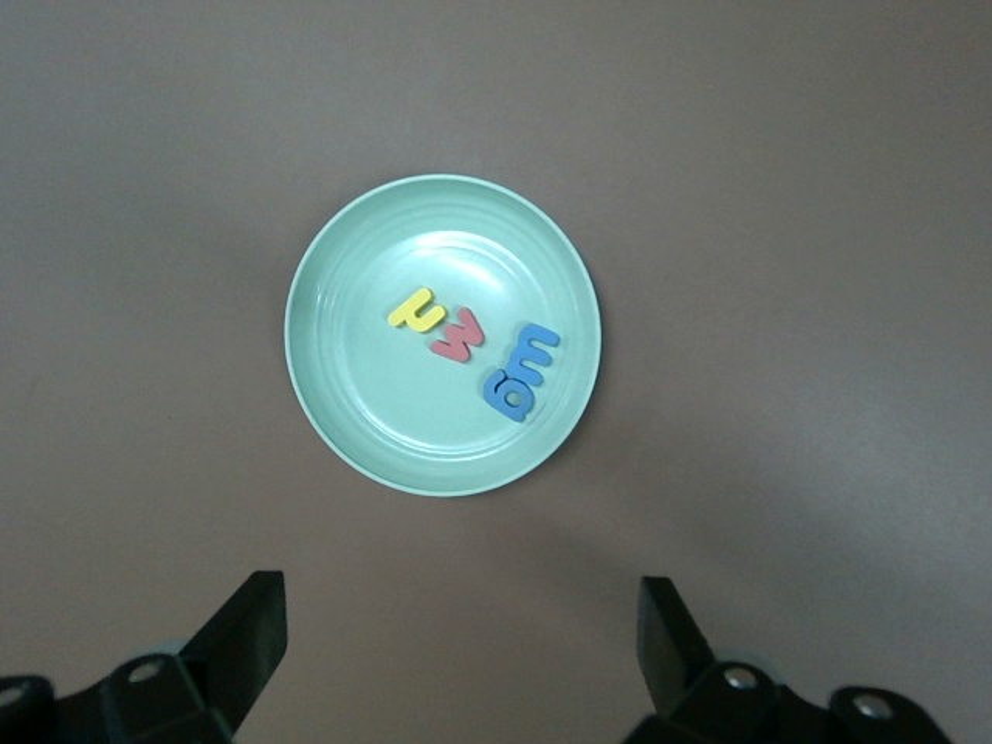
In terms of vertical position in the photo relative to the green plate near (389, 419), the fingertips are further down.
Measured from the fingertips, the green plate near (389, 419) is 24.7 centimetres away.
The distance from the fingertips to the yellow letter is 25.3 centimetres.
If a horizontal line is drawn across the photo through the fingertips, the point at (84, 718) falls below it.
